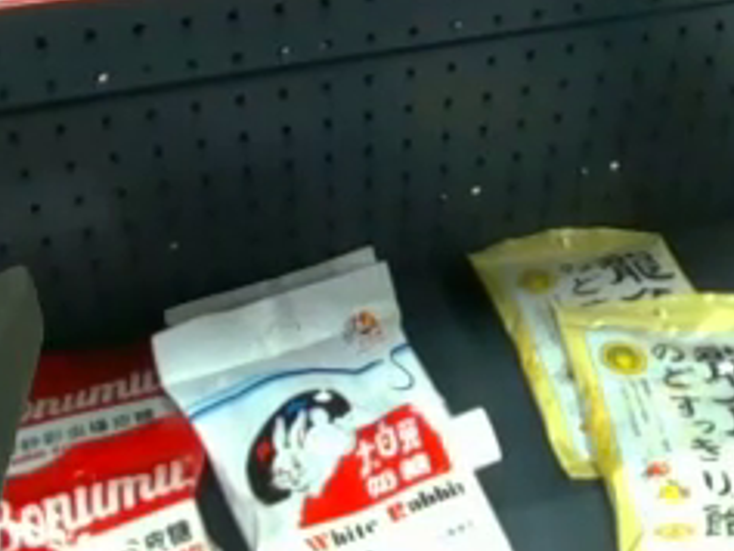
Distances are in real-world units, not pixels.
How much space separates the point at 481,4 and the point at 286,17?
0.367ft

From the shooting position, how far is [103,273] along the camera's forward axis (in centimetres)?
61.1

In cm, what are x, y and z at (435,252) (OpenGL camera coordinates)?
(4.5, 1.3, -67.5)

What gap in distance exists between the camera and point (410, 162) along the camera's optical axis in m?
0.63

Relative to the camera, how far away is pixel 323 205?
62.9cm

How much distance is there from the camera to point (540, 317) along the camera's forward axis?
0.62 m

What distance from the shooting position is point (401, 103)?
0.60 m

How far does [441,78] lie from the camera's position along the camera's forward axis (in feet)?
1.97

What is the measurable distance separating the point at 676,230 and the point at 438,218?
18.1cm

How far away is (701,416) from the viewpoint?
559 millimetres

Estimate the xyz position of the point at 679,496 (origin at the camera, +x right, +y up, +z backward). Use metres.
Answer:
(0.163, -0.116, -0.520)

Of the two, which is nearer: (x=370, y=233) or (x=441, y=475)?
(x=441, y=475)

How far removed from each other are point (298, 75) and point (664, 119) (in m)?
0.25

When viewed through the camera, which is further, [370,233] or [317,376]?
[370,233]

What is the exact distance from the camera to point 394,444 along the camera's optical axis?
520 millimetres

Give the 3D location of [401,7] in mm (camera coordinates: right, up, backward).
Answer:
(18, 144, -565)

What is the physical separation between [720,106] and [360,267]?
0.27 metres

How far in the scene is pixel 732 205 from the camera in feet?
2.39

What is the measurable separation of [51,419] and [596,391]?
1.011ft

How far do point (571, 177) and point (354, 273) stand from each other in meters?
0.18
